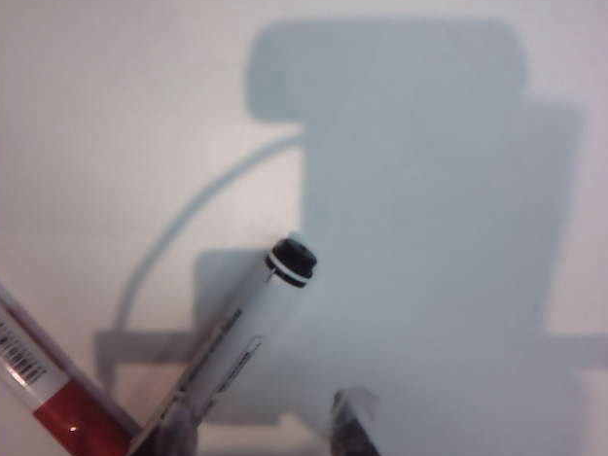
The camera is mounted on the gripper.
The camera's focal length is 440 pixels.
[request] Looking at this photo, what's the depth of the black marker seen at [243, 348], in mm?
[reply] 142 millimetres
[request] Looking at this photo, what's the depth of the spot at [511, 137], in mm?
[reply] 142 millimetres
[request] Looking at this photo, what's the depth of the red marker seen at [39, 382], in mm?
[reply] 149 millimetres
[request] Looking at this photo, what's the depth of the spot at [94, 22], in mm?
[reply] 139 millimetres
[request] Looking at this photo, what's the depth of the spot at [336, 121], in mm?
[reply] 142 millimetres
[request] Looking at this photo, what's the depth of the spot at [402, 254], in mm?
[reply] 150 millimetres
